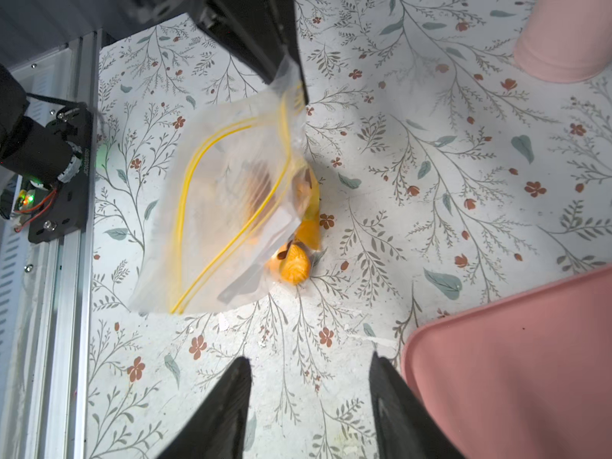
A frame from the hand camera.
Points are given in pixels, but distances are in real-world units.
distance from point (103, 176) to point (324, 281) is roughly 32.7 cm
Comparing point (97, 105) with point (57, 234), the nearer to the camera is point (57, 234).
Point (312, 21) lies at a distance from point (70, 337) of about 48.5 cm.
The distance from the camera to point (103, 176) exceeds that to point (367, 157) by 6.7 cm.
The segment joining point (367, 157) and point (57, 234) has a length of 38.2 cm.
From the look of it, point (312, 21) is 38.5 cm from the camera.
